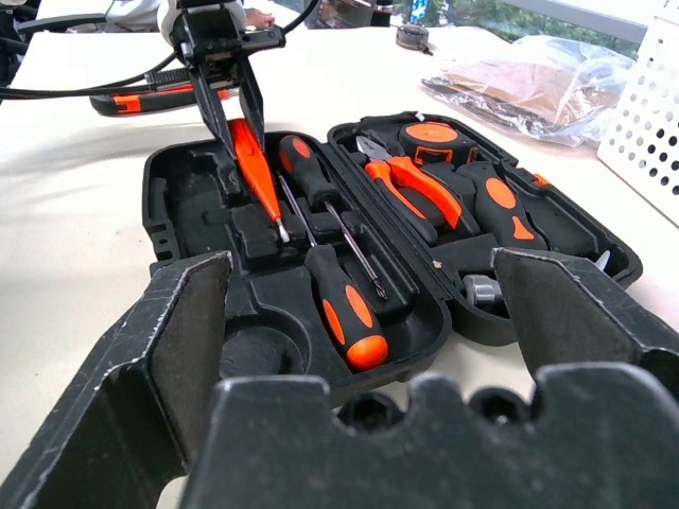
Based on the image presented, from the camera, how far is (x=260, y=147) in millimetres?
317

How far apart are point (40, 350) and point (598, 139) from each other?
503 millimetres

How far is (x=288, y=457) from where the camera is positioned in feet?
0.132

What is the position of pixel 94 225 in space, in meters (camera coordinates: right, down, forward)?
(-0.170, -0.018, 0.293)

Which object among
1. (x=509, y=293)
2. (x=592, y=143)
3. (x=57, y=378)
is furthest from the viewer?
(x=592, y=143)

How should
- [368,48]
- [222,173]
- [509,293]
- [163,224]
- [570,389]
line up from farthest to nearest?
[368,48], [222,173], [163,224], [509,293], [570,389]

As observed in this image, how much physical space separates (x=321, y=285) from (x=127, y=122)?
306mm

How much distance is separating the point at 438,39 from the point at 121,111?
558 millimetres

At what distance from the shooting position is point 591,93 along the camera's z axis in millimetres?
464

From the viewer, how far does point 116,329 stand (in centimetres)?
6.2

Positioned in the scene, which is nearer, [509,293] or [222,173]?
[509,293]

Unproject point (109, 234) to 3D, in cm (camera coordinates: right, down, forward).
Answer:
(-15.6, -1.1, 28.7)

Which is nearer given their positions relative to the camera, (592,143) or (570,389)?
(570,389)

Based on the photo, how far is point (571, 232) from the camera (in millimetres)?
285

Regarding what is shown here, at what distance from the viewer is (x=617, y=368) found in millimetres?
50

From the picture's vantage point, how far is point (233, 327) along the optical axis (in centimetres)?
22.0

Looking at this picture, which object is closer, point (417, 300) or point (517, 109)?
point (417, 300)

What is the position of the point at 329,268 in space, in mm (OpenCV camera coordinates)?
(-4, 10, 244)

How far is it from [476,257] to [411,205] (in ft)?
0.193

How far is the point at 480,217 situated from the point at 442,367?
120 millimetres

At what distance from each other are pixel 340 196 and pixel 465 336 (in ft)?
0.427

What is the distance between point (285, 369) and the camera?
0.661ft

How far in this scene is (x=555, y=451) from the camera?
4.0cm
